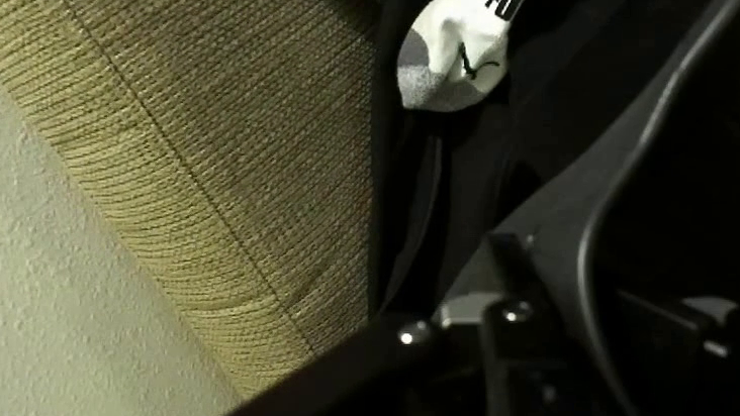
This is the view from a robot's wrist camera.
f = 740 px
Measured from the camera, the beige sofa at (184, 88) is 0.438 m away.
The camera sees the spot at (331, 44) at a depth of 0.499 m.
A string stretched from the spot at (374, 277) to the beige sofa at (184, 88) would measure 0.177 m.
The depth of the spot at (305, 257) is 0.490 m.
The spot at (595, 254) has a depth from the camera of 0.139 m.
The z-distance from the camera to the spot at (403, 322) is 0.124 m.
The scene depth at the spot at (374, 277) is 0.510 m.
The photo places the spot at (206, 330) at a depth of 0.522 m.
